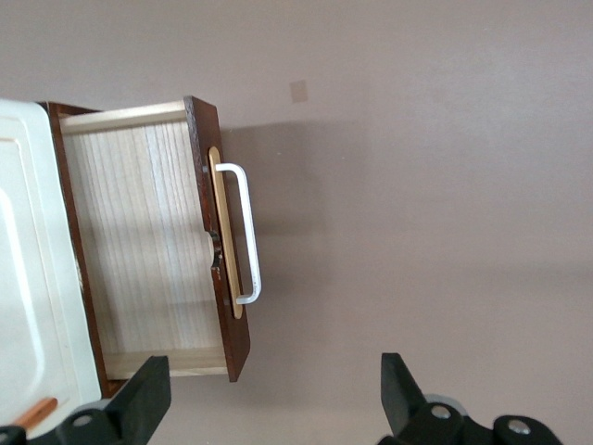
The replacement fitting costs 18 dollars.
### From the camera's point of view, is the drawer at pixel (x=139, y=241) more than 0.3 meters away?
Yes.

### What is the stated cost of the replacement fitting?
The replacement fitting costs 18 dollars.

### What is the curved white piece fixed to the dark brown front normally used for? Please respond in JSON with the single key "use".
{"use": "gripping to pull open or push closed"}

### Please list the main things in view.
Open drawer, white handle, white panel, black gripper fingers

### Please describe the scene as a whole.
A dark brown wooden unit stands open against a plain, pale surface, showing an empty interior with light, striped wood grain. A glossy white panel lies at the left edge, with an orange-brown piece near its lower end. Two black gripper fingers enter from the bottom of the photo.

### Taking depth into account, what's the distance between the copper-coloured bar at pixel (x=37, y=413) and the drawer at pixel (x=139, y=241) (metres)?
About 0.199 meters.

